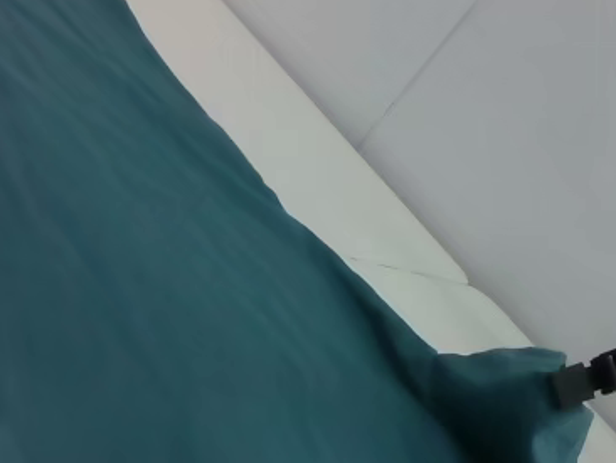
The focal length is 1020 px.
How far is the spot at <233, 41> from me, looking through this camera in m? about 0.99 m
What distance is the spot at <601, 241> from the camera at in m? about 0.85 m
At what distance from the camera does the spot at <312, 212> appear in m? about 0.74 m
Depth of the spot at <283, 9> minus depth of the spot at <21, 21> in m? about 0.43 m
